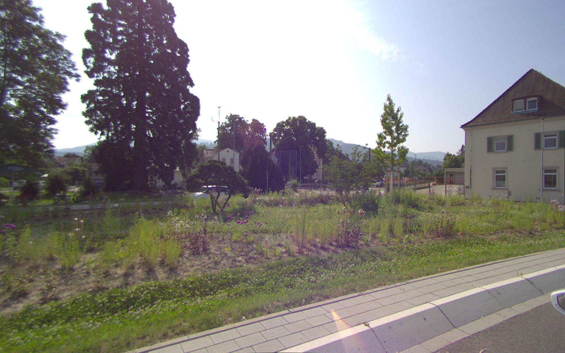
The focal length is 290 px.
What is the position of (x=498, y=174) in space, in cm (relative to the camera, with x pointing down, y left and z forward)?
(-51, -2627, 3554)

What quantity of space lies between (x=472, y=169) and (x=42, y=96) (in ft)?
145

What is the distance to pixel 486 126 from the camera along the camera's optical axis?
33.9 meters

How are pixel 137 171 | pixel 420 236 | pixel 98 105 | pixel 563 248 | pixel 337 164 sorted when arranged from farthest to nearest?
pixel 137 171 → pixel 98 105 → pixel 337 164 → pixel 420 236 → pixel 563 248

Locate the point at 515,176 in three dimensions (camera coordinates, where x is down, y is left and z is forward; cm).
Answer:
(-21, -2538, 3193)

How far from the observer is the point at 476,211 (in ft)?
37.8

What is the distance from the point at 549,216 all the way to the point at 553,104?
1080 inches

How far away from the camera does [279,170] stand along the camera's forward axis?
4562 cm

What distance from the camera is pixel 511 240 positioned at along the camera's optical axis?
6.93 meters

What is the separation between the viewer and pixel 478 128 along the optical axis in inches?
1359

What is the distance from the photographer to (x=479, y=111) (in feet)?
114

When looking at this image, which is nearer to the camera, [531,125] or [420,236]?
[420,236]

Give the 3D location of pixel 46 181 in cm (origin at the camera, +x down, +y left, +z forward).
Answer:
(31, 2367, 2876)

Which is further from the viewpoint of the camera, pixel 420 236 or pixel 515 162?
pixel 515 162

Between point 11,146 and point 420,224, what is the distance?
26.0 metres

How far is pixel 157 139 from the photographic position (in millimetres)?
34422

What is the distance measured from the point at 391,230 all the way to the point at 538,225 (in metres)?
5.36

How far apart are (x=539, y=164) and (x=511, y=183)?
10.0 feet

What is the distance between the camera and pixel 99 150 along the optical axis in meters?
34.2

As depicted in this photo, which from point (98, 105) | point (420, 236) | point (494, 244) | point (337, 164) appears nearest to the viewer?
point (494, 244)

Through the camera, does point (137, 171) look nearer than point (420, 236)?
No

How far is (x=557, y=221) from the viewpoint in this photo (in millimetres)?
10330

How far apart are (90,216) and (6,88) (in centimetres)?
2179
